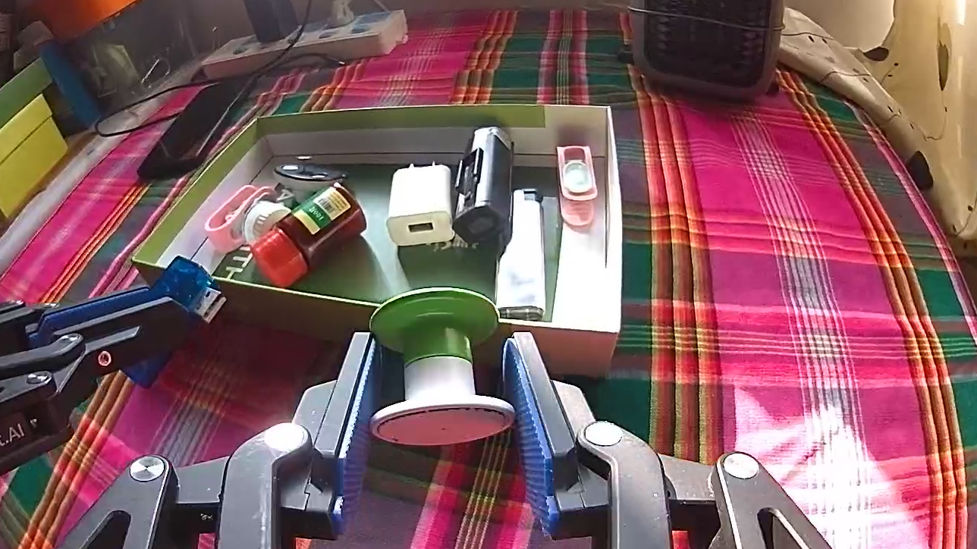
What does the white charger measure across?
[A] 0.058 metres
[B] 0.032 metres
[C] 0.018 metres
[D] 0.010 metres
Answer:
B
The box at (333,303) and the white charger: which one is nearer to the camera?
[A] the white charger
[B] the box
Answer:
B
Work out how far the plaid cloth is from the camera's viewpoint.
[A] 0.457 metres
[B] 0.163 metres
[C] 0.273 metres
Answer:
B
For the log: distance between the plaid cloth at (801,324) and the box at (333,303)?
[A] 0.542 metres
[B] 0.129 metres
[C] 0.208 metres
[D] 0.336 metres
Answer:
C
